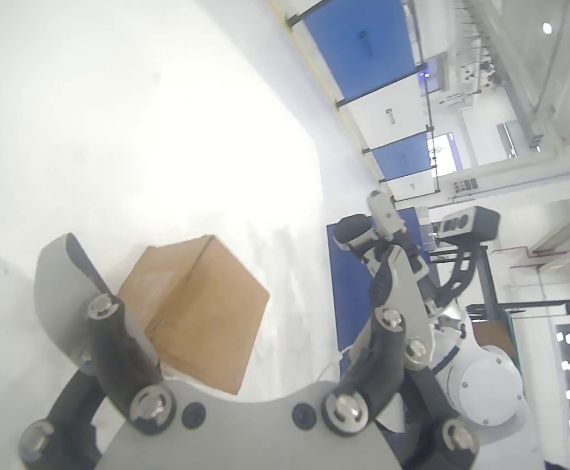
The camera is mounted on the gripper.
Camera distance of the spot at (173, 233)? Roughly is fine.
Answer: Approximately 25 cm.
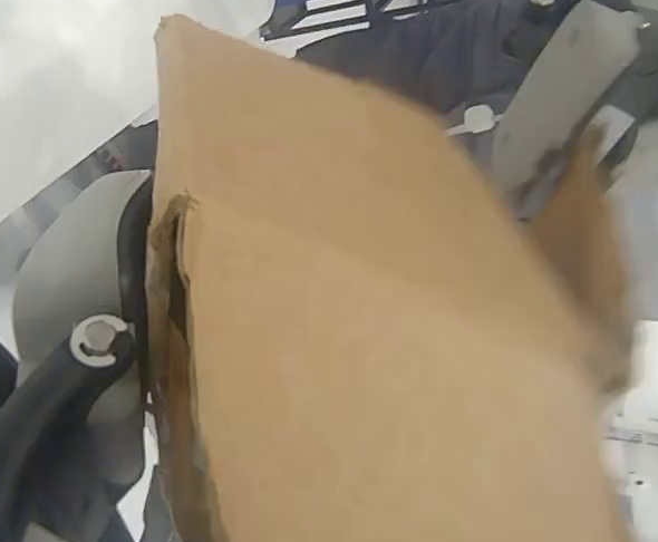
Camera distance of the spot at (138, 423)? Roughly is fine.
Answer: Approximately 9 cm.
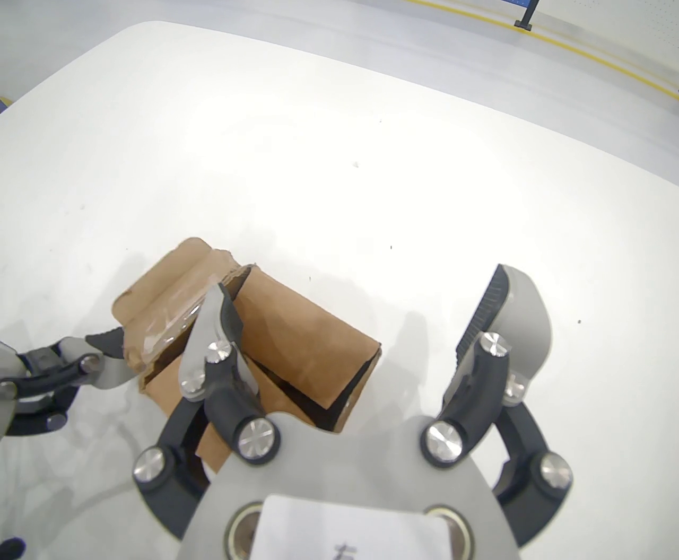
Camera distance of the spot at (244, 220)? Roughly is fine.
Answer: Approximately 24 cm.
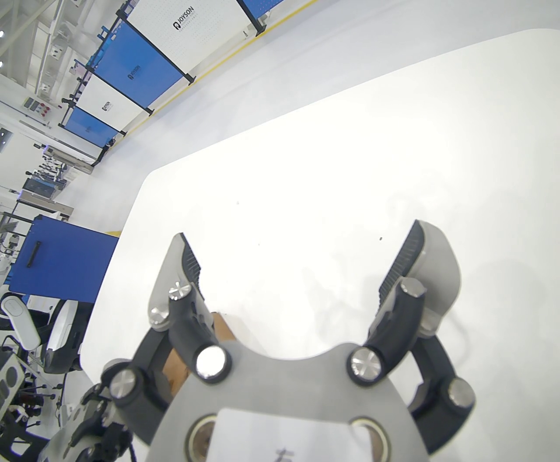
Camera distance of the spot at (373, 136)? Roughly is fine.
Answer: Approximately 28 cm.
